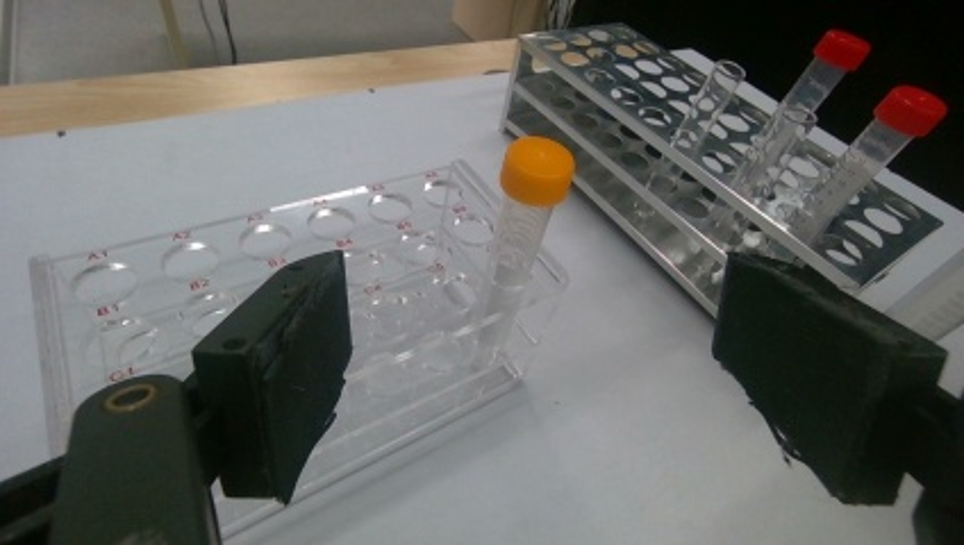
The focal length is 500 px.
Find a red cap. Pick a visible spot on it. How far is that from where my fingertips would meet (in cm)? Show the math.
Where the fingertips would meet: at (525, 281), depth ~ 11.2 cm
Red cap: at (912, 110), depth ~ 19.5 cm
Forward = object depth - fingertip depth = 19.5 - 11.2 = 8.3 cm
Right of the fingertips ~ 16.2 cm
Down from the fingertips ~ -6.7 cm
Straight-line distance = sqrt(forward**2 + right**2 + down**2) = sqrt(8.3**2 + 16.2**2 + (-6.7)**2) = 19.4 cm
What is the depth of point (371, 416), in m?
0.191
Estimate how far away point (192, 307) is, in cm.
15.0
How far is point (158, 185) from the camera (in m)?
0.279
